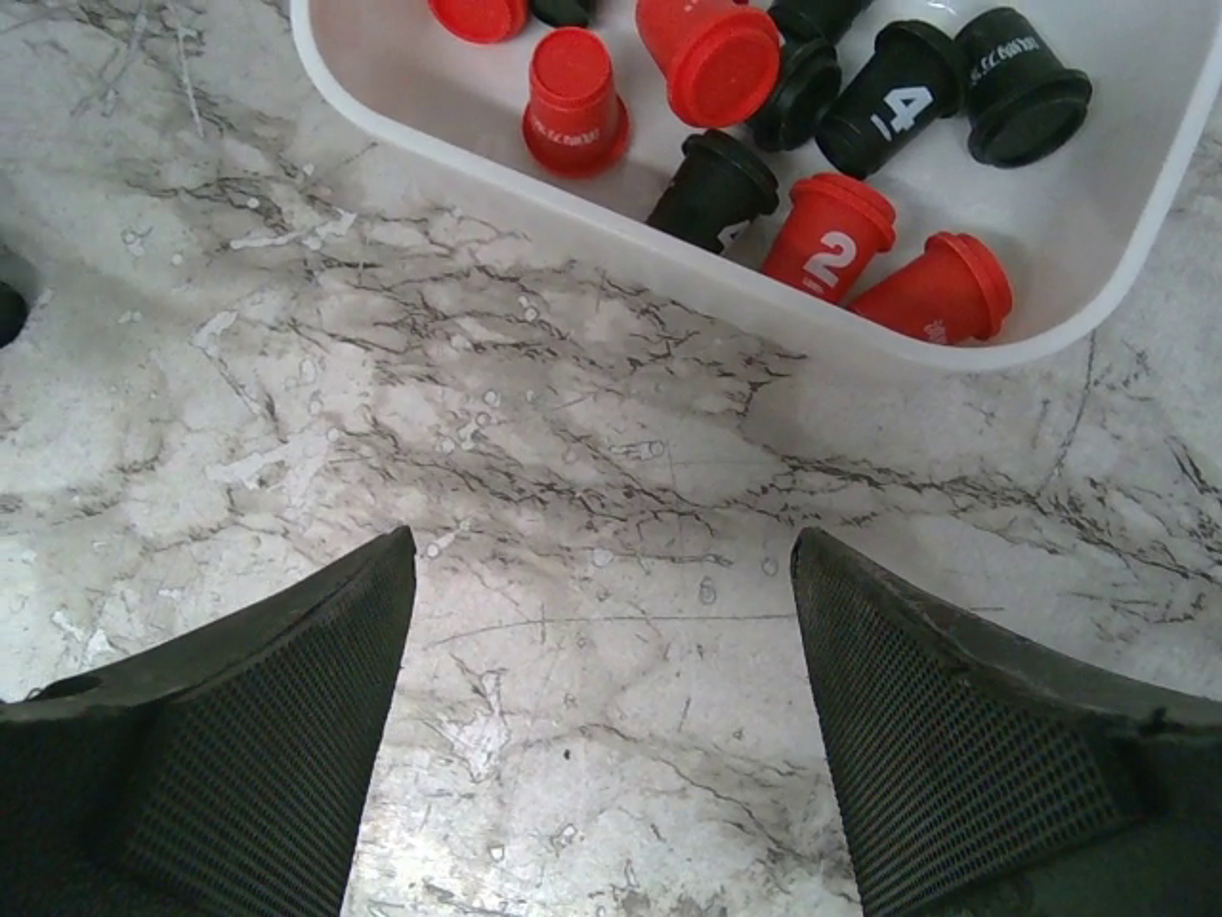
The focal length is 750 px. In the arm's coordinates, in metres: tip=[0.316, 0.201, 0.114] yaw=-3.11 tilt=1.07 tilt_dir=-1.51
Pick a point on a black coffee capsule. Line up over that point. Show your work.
Black coffee capsule: pixel (1028, 104)
Going straight down, the gripper lands at: (617, 576)
Error right in the picture ~ 0.127 m
Error up in the picture ~ 0.140 m
Picture right, in the arm's axes = (cos(yaw), sin(yaw)) = (cos(-3.11), sin(-3.11)) = (-1.000, -0.032)
Picture up, in the arm's axes = (-sin(yaw), cos(yaw)) = (0.032, -1.000)
Move = error right * picture right + error up * picture up = 0.127 * (-1.000, -0.032) + 0.140 * (0.032, -1.000) = (-0.123, -0.144) m
Goal = tip + move = (0.316, 0.201) + (-0.123, -0.144) = (0.193, 0.057) m
Length of the move = sqrt((-0.123)**2 + (-0.144)**2) = 0.189 m
Lined up before the move (within 0.02 m)? 0.189 >= 0.02, so no
